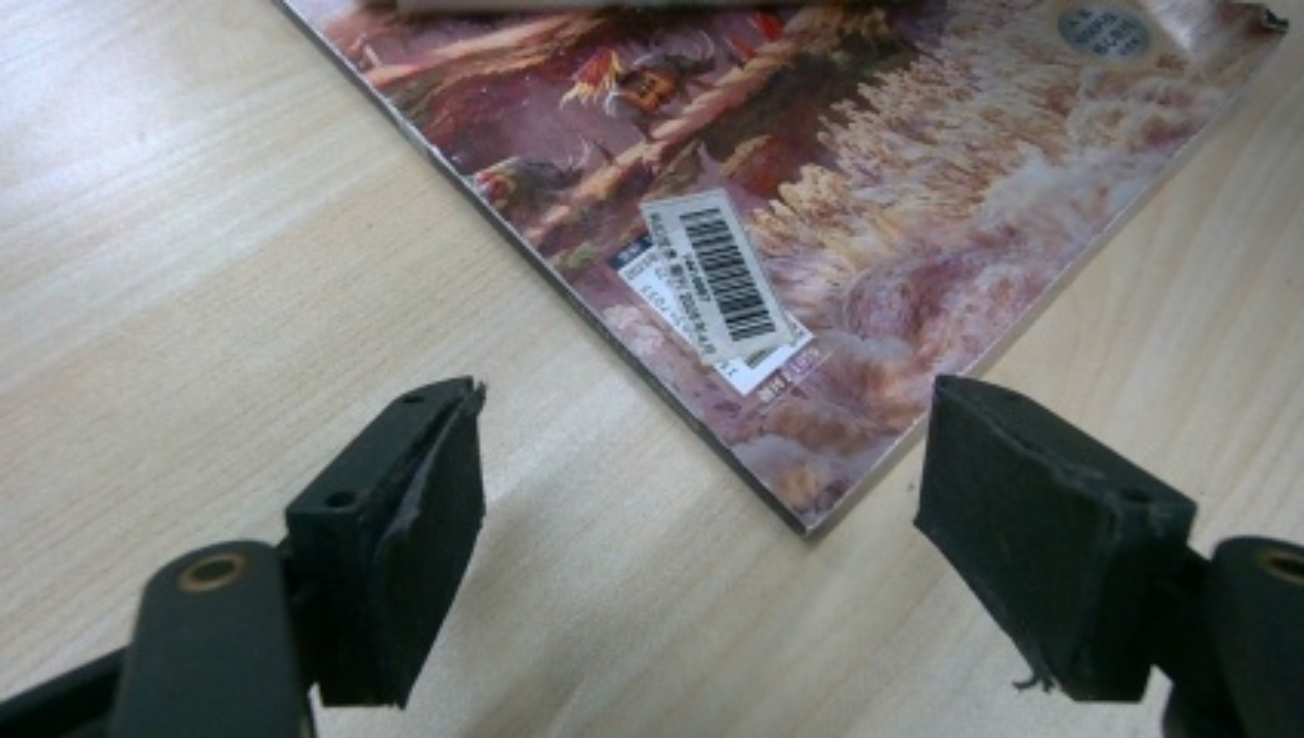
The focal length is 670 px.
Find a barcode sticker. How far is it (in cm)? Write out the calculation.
Location: (736, 321)
Edges: (675, 288), (754, 260)
Size in the image = √((754 − 675)² + (288 − 260)²) = 84 px
Actual size ≈ 1.7 cm
Depth = focal length × actual size / size in the image = 670 × 1.7 / 84 = 13.6 cm
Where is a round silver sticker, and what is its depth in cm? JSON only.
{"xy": [1102, 32], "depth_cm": 18.0}
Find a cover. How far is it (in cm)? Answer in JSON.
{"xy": [881, 161], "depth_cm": 15.2}
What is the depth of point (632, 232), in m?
0.137
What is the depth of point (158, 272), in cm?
13.4
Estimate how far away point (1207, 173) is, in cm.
16.3
